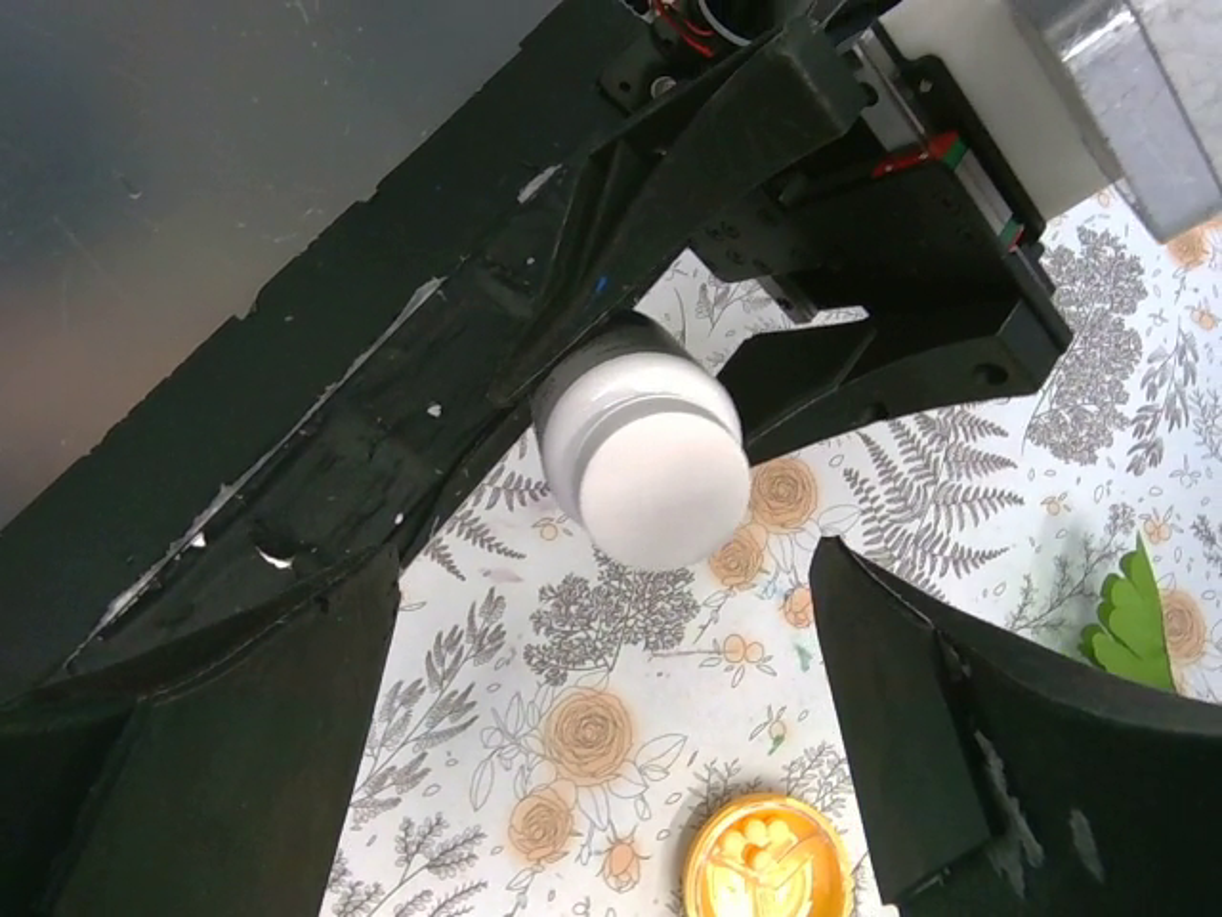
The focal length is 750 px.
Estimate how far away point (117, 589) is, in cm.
30.0
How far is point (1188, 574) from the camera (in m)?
0.411
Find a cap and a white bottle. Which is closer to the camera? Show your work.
Cap: at (766, 858), depth ≈ 32.2 cm
White bottle: at (638, 430), depth ≈ 15.9 cm
Comparison: 15.9 < 32.2
Closer: white bottle
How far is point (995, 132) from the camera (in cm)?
15.4
